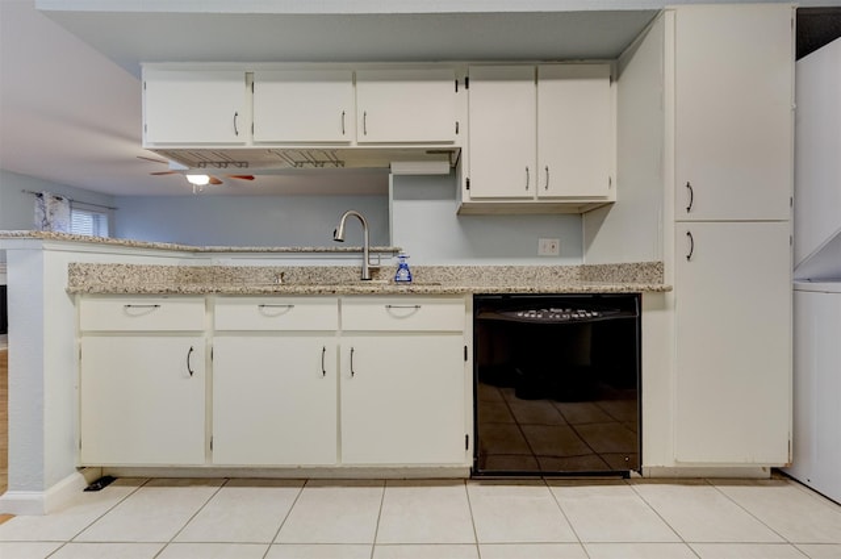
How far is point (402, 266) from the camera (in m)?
2.210
